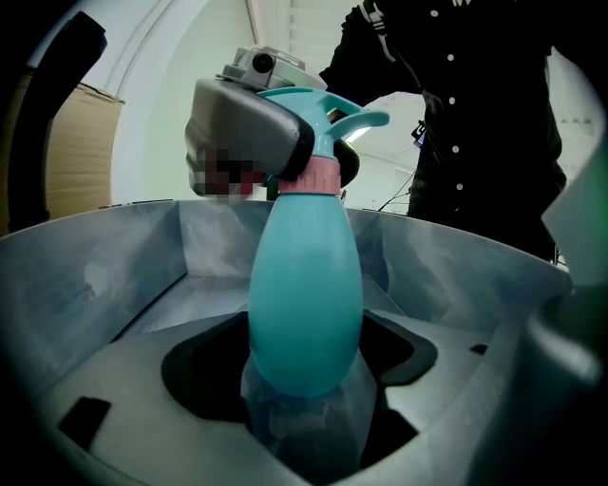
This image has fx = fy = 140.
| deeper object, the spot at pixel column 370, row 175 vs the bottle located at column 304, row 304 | the spot at pixel column 370, row 175 |
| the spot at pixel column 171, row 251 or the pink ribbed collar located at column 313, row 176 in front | the pink ribbed collar located at column 313, row 176 |
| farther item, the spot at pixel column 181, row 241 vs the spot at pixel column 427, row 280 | the spot at pixel column 181, row 241 |
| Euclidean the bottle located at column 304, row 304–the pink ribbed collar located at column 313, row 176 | 5.4 cm |
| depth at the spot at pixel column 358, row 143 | 340.8 cm |
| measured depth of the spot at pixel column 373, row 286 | 22.7 cm |
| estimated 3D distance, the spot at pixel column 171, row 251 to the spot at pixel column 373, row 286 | 34.1 cm |
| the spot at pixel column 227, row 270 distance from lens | 23.3 cm |
